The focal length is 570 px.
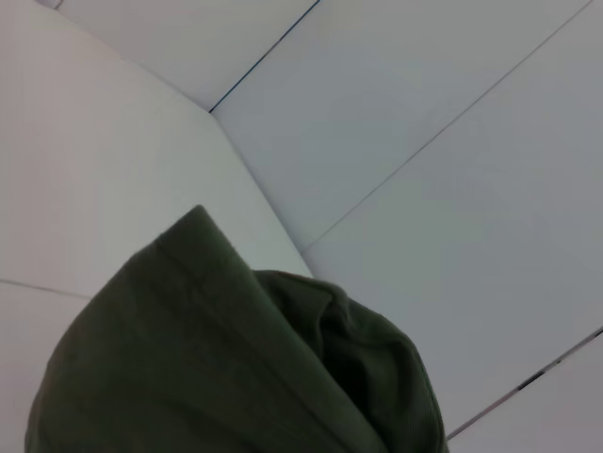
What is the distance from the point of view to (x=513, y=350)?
2.646 feet

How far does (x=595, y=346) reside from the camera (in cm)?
75.8

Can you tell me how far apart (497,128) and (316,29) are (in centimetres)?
42.8

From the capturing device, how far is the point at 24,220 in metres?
0.47

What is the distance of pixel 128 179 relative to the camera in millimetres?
681

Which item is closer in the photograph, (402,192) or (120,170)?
(120,170)

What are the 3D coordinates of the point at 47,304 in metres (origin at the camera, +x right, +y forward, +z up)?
(-0.183, 0.429, -0.055)

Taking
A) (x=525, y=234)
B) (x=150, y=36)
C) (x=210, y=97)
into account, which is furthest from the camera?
(x=210, y=97)

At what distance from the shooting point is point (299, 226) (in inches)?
40.67

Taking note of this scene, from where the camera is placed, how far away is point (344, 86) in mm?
1060

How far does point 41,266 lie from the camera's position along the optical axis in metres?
0.45

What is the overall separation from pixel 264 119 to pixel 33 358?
0.82 meters

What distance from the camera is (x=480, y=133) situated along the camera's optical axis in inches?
35.72

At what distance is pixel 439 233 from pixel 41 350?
25.49 inches

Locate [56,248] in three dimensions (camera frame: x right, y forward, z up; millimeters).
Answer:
(-199, 482, -16)

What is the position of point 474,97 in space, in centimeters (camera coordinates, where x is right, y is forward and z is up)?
(28.8, 92.9, 21.3)

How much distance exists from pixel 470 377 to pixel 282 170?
496 millimetres

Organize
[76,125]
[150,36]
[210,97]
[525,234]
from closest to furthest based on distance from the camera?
[76,125] → [525,234] → [150,36] → [210,97]

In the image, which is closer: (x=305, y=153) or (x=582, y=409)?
(x=582, y=409)

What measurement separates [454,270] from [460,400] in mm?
189

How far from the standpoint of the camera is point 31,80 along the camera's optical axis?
0.66 m

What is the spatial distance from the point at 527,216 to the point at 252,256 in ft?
1.32

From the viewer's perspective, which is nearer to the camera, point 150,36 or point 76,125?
point 76,125
